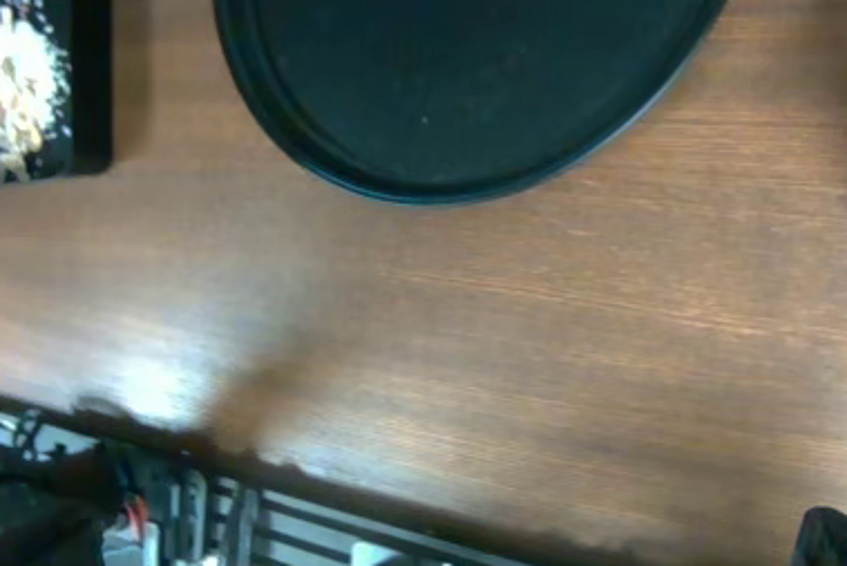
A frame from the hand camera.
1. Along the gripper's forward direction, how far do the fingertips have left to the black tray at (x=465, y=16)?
Close to 400 millimeters.
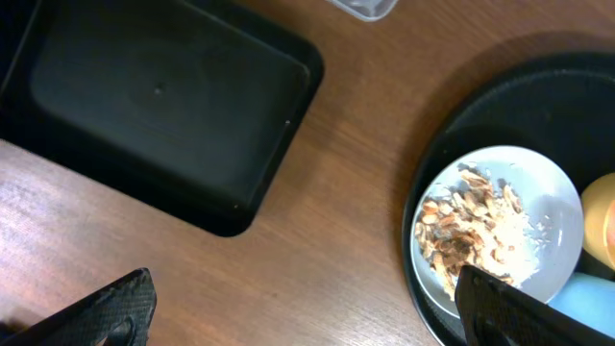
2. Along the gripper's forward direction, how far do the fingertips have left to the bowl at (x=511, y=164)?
Close to 227 millimeters.
